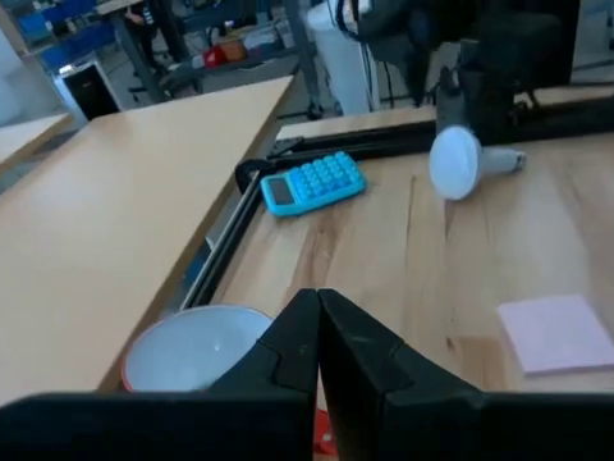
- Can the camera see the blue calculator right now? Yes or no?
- Yes.
